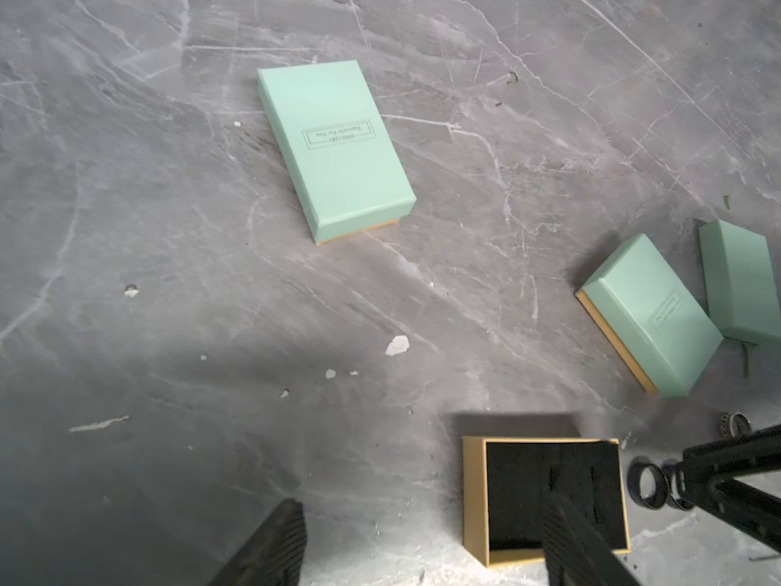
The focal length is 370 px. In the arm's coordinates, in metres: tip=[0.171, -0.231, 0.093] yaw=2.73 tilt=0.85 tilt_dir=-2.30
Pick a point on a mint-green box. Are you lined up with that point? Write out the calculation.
Mint-green box: at (347, 172)
Where the gripper would land if lowered straight down: (369, 483)
Gap right in the picture ≈ -0.022 m
Gap up in the picture ≈ 0.129 m
Picture right, in the arm's axes = (cos(yaw), sin(yaw)) = (cos(2.73), sin(2.73)) = (-0.916, 0.400)
Picture up, in the arm's axes = (-sin(yaw), cos(yaw)) = (-0.400, -0.916)
Move = gap right * picture right + gap up * picture up = -0.022 * (-0.916, 0.400) + 0.129 * (-0.400, -0.916) = (-0.031, -0.127) m
Target = tip + move = (0.171, -0.231) + (-0.031, -0.127) = (0.140, -0.358) m
Distance to move = sqrt((-0.031)^2 + (-0.127)^2) = 0.131 m
Lined up (within 0.02 m)? 0.131 >= 0.02, so no
